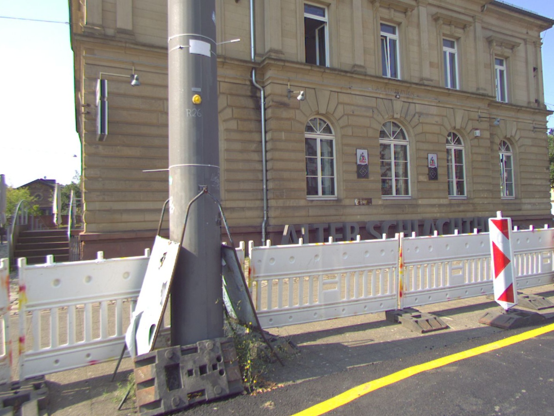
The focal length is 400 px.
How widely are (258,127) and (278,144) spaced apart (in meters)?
0.90

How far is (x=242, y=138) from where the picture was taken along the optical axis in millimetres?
12400

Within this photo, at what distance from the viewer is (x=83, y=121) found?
34.0ft

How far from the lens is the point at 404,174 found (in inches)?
619

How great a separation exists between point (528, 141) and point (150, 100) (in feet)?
57.1

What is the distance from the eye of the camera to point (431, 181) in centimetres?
1530

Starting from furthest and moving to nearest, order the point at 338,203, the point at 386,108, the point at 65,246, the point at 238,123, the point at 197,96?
the point at 386,108 → the point at 338,203 → the point at 238,123 → the point at 65,246 → the point at 197,96

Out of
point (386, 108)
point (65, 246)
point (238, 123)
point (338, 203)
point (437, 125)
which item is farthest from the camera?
point (437, 125)

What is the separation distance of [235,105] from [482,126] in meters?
10.9

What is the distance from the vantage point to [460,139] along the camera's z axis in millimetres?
16764

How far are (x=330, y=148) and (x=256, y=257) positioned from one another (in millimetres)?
5222

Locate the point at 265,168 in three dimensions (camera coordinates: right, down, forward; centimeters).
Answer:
(-35, -119, 1257)

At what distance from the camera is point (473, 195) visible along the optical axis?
1655 cm

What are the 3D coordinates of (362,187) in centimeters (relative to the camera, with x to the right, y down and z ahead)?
(296, -70, 1382)

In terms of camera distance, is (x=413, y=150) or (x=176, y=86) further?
(x=413, y=150)

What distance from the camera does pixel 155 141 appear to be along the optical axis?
36.8 feet

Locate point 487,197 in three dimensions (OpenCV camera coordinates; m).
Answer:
(8.81, -0.43, 16.77)

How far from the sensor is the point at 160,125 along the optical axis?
11.3 m

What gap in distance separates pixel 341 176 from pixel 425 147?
13.5 ft

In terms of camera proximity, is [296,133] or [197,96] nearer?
[197,96]

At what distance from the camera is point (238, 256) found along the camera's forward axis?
11.7m

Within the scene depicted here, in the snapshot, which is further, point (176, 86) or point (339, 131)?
point (339, 131)

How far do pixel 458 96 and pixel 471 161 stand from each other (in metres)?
2.67
